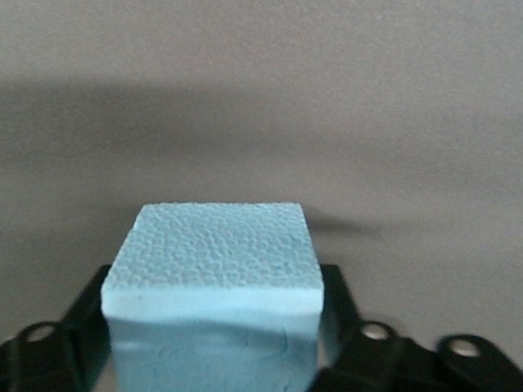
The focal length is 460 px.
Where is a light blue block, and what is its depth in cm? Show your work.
Location: (212, 275)
Edges: (101, 307), (322, 307)
Apparent size = 322 − 101 = 221 px
Real size ≈ 5.7 cm
Depth = focal length × real size ÷ apparent size = 460 × 5.7 ÷ 221 = 11.9 cm
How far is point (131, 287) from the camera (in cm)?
11.8
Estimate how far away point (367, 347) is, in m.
0.11
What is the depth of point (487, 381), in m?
0.09
